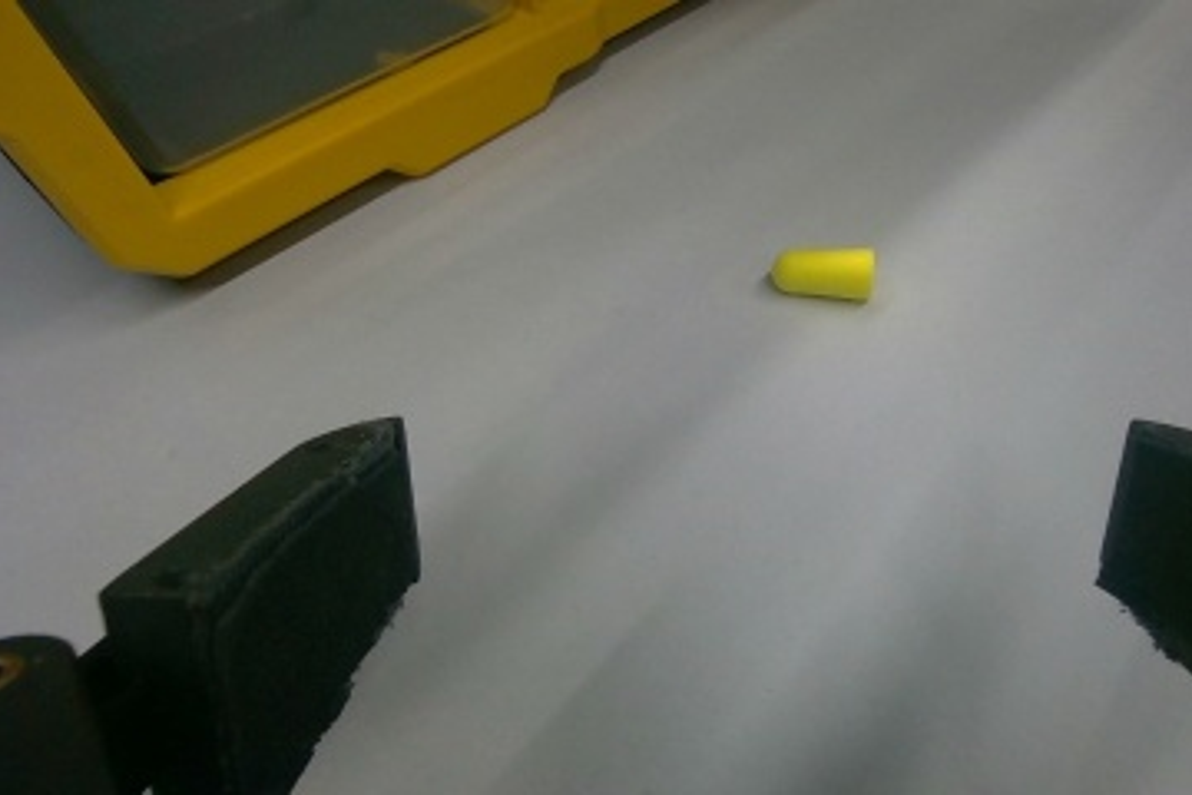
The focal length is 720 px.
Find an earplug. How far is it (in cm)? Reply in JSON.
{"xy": [826, 276], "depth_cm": 17.6}
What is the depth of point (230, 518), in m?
0.06
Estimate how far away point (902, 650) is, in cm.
13.2
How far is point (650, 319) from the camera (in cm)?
18.1
